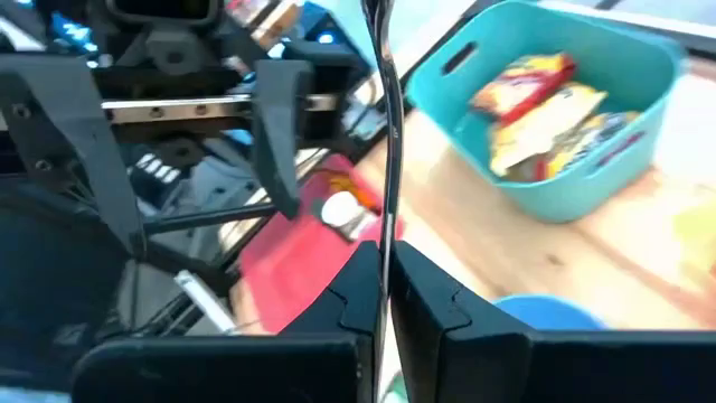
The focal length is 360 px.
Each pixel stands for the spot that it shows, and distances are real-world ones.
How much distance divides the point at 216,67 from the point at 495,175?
0.39 m

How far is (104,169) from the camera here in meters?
0.12

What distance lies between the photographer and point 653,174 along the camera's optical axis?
380 millimetres

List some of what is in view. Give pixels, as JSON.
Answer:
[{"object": "thin metal handle", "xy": [393, 147]}]

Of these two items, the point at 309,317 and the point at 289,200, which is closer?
the point at 309,317

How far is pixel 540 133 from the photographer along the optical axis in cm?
39.0

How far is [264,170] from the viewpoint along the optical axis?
0.17m

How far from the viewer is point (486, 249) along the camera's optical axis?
449 mm

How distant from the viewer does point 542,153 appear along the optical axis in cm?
39.4

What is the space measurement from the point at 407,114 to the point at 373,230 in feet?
0.87

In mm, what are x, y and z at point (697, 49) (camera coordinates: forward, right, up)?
(409, 385, 168)

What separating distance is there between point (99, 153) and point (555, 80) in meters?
0.46

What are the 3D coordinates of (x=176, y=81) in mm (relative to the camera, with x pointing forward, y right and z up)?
(172, -85, 56)

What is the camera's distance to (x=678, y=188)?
36.1cm

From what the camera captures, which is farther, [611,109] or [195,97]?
[611,109]

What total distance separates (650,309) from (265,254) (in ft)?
1.80

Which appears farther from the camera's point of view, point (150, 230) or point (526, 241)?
point (150, 230)

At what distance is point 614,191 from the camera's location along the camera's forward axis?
1.257 feet
